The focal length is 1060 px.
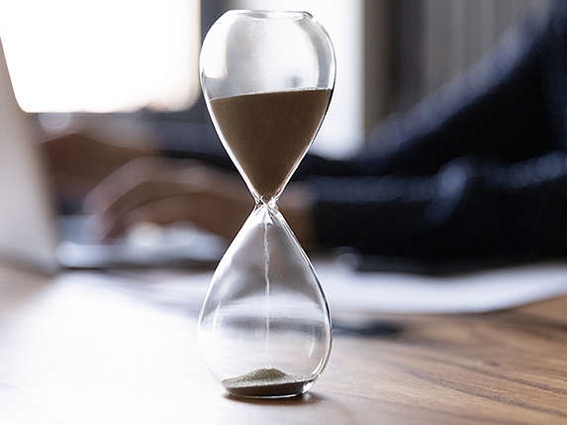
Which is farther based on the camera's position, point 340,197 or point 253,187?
point 340,197

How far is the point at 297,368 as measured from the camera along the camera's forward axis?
474mm

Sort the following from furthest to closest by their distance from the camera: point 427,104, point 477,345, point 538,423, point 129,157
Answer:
point 427,104, point 129,157, point 477,345, point 538,423

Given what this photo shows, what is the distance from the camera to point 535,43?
5.62 ft

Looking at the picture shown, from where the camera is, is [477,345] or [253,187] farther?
[477,345]

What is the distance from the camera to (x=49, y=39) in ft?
9.10

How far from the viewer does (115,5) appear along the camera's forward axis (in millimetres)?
2908

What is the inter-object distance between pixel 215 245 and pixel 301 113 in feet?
2.11

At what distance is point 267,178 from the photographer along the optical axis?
1.58 feet

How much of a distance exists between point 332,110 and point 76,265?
7.99ft

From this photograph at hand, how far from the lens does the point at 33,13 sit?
2.75 meters

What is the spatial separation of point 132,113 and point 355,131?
0.69 meters

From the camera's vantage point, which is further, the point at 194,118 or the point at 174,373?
the point at 194,118

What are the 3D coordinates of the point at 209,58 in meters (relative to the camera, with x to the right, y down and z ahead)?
(-0.03, -0.07, 0.47)

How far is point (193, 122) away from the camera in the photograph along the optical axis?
3065 millimetres

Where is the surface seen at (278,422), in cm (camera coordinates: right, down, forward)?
(0, 8, 43)

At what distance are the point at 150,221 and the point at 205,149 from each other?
0.48 m

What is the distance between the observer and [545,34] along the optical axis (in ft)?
5.54

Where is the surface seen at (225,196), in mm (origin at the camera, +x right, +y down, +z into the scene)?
(-59, -16, 1069)

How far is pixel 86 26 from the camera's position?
2.84 metres

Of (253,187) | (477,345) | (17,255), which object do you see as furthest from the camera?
(17,255)

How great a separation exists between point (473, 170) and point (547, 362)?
22.2 inches

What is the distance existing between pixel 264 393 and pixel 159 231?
97 centimetres
